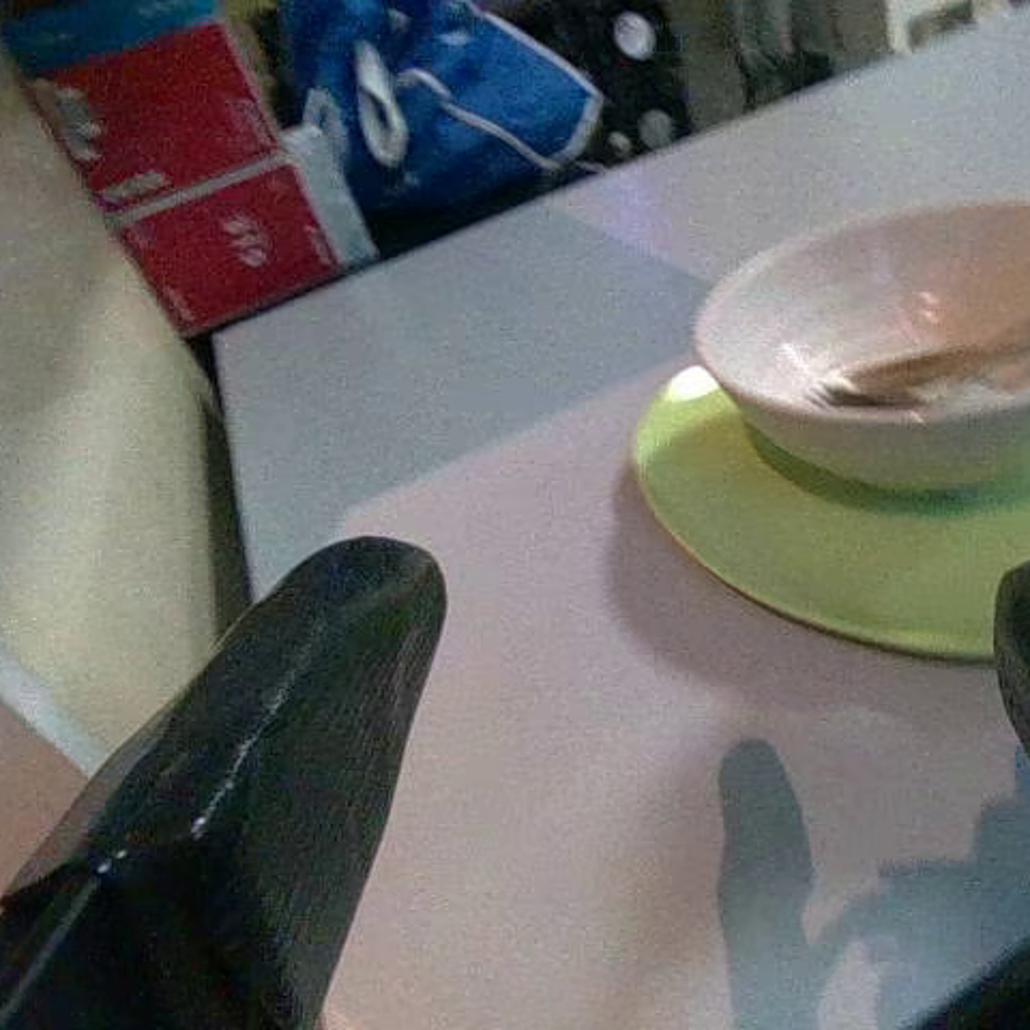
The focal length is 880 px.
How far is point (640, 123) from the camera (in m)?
1.007
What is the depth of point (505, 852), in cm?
24.4
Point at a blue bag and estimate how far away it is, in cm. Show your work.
Position in the image: (438, 106)
Opposite edges: (303, 105), (601, 105)
Span in the image = 601 - 303 = 298 px
True span ≈ 26.6 cm
Depth = focal length * true span / span in the image = 880 * 26.6 / 298 = 78.6 cm
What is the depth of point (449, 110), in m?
0.757
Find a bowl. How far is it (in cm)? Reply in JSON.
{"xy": [917, 280], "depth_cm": 34.0}
